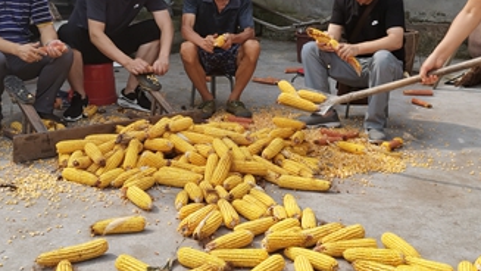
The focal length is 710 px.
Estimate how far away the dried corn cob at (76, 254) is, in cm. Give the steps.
Opposite edges: (36, 264), (108, 245)
True size ≈ 24.0 cm
Size in pixels = √((108 - 36)² + (264 - 245)²) = 74 px
Distance from the camera = focal length · true size / size in pixels = 710 · 24.0 / 74 = 230.3 cm
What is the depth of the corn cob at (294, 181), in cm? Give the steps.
Opposite edges: (265, 178), (331, 186)
True size ≈ 27.5 cm
Size in pixels = √((331 - 265)² + (186 - 178)²) = 66 px
Distance from the camera = focal length · true size / size in pixels = 710 · 27.5 / 66 = 295.8 cm
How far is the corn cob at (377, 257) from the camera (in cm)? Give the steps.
Opposite edges: (342, 254), (404, 258)
True size ≈ 19.8 cm
Size in pixels = √((404 - 342)² + (258 - 254)²) = 62 px
Distance from the camera = focal length · true size / size in pixels = 710 · 19.8 / 62 = 226.7 cm
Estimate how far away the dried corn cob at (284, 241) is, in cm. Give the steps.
Opposite edges: (263, 245), (306, 236)
True size ≈ 14.9 cm
Size in pixels = √((306 - 263)² + (245 - 236)²) = 44 px
Distance from the camera = focal length · true size / size in pixels = 710 · 14.9 / 44 = 240.4 cm
